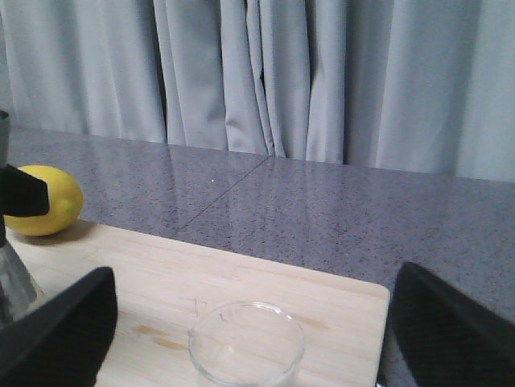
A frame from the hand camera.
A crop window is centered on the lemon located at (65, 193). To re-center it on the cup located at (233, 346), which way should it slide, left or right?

right

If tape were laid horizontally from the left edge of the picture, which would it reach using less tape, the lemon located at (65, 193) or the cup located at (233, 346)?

the lemon

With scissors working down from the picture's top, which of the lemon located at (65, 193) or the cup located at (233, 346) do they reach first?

the lemon

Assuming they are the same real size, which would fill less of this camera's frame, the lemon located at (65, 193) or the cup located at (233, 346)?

the lemon

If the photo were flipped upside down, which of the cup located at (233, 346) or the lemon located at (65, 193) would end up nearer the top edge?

the cup

